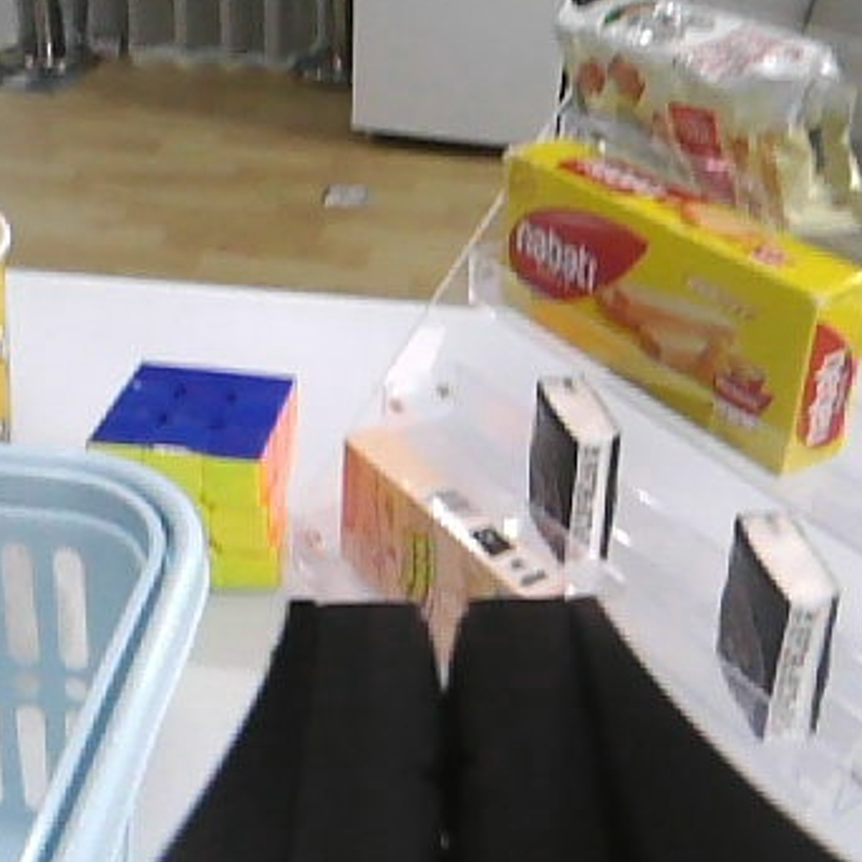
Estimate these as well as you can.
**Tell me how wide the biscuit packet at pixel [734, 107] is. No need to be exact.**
0.08 m

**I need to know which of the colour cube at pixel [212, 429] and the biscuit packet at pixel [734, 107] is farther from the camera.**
the colour cube

